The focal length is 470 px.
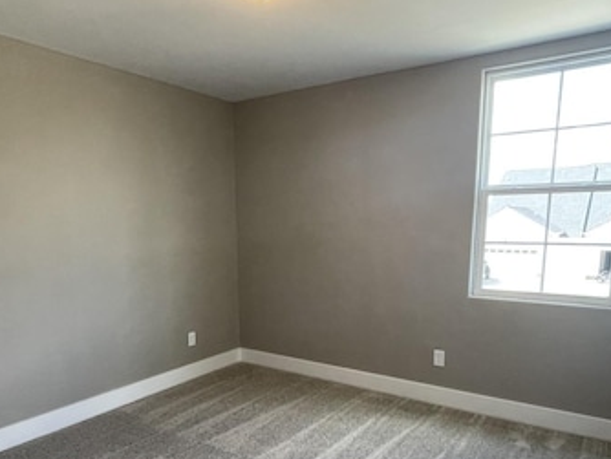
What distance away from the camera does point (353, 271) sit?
394 centimetres

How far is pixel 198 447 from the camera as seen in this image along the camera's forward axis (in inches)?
108

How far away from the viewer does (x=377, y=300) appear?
3813 millimetres

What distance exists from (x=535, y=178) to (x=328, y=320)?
6.18ft

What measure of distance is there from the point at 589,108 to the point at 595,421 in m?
1.95

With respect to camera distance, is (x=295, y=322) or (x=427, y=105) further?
(x=295, y=322)

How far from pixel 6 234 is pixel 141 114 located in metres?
1.37

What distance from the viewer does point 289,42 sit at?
3.13 metres

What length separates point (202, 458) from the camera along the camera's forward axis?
8.56ft

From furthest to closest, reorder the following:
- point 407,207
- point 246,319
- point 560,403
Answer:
1. point 246,319
2. point 407,207
3. point 560,403

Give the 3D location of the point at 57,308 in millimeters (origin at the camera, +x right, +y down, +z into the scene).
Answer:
(-1675, 546, 3067)

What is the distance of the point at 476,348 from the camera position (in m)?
3.39

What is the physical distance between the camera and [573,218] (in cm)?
314

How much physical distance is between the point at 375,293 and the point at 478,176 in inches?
44.8

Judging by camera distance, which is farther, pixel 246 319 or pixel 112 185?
pixel 246 319

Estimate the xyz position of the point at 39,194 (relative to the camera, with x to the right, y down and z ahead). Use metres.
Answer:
(-1.70, -0.19, 3.01)

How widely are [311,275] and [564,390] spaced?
208 cm

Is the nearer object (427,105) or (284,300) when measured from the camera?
(427,105)

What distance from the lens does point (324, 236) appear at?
4.09 meters

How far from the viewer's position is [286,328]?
14.1 feet

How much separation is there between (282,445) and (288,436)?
138 millimetres

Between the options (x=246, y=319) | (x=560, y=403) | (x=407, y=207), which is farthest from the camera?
(x=246, y=319)

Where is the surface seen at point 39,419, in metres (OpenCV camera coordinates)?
(-1.76, 1.26, 2.87)
